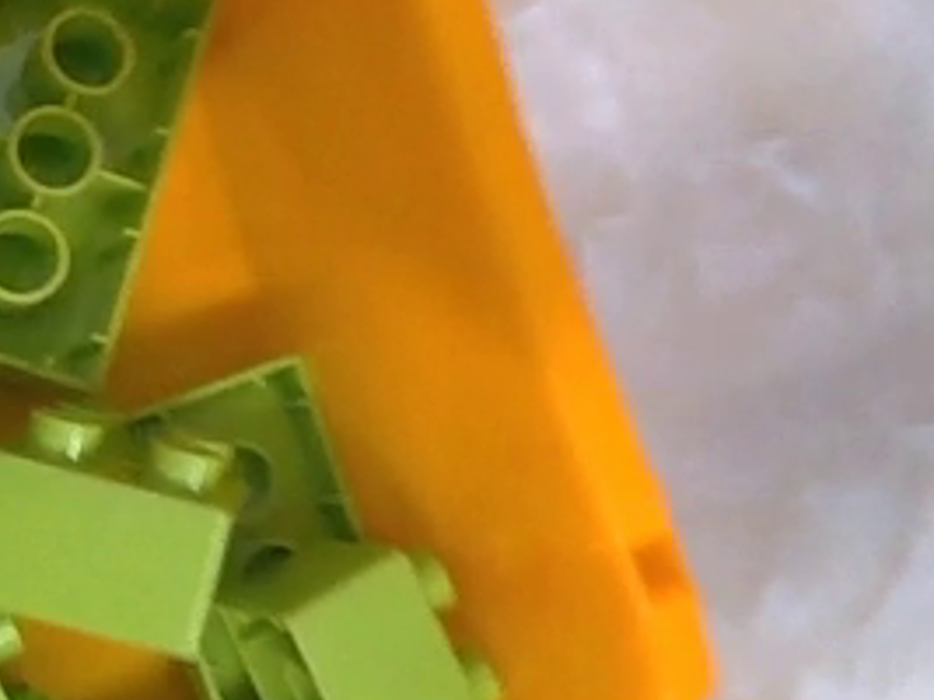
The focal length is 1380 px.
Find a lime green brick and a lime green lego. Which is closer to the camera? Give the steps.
Lime green brick: pixel (99, 530), depth: about 17.1 cm
Lime green lego: pixel (22, 243), depth: about 19.6 cm
Comparison: 17.1 < 19.6
Closer: lime green brick
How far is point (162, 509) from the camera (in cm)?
17.1
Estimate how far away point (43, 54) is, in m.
0.196
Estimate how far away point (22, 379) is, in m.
0.194
